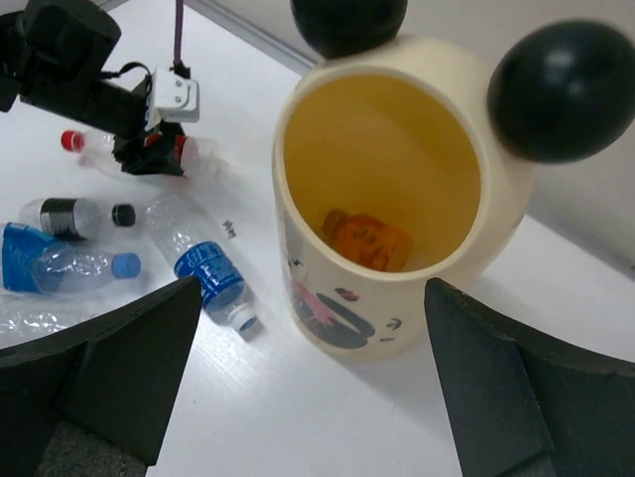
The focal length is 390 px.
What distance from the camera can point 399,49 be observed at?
0.24 m

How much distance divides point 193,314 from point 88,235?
0.48 m

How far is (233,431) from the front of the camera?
440mm

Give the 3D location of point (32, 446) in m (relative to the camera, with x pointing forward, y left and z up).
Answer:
(0.067, 0.051, -0.036)

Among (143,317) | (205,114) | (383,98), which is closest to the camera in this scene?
(143,317)

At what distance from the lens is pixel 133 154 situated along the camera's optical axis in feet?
1.68

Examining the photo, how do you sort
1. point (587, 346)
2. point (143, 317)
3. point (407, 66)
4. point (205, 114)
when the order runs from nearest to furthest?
point (143, 317)
point (407, 66)
point (587, 346)
point (205, 114)

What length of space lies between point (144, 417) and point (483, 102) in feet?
0.75

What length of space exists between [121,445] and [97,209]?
51.0 cm

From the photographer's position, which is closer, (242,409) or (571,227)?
(242,409)

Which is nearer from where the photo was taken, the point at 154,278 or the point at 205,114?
the point at 154,278

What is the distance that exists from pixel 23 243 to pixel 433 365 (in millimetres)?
534

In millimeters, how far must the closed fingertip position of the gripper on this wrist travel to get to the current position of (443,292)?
49

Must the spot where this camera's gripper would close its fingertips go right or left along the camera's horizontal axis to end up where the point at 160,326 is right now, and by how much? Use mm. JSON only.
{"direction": "left", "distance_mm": 43}

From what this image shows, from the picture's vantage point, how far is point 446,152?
0.27 meters

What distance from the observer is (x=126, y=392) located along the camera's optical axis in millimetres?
95

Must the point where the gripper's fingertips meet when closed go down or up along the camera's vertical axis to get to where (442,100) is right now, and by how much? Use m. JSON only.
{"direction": "up", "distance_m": 0.099}

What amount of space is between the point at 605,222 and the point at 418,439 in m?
0.41

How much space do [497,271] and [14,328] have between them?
0.64 m

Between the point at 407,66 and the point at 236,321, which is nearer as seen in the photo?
the point at 407,66

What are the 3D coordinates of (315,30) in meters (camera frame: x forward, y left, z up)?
(0.239, 0.007, 0.127)

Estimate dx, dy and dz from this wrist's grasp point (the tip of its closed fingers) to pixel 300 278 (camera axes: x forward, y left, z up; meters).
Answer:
(0.202, 0.018, -0.020)

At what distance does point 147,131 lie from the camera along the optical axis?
0.46m

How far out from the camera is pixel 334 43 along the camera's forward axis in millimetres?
241

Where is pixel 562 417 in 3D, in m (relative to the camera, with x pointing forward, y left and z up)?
(0.062, -0.038, -0.029)

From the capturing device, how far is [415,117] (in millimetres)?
268

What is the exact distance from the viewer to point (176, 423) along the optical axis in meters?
0.44
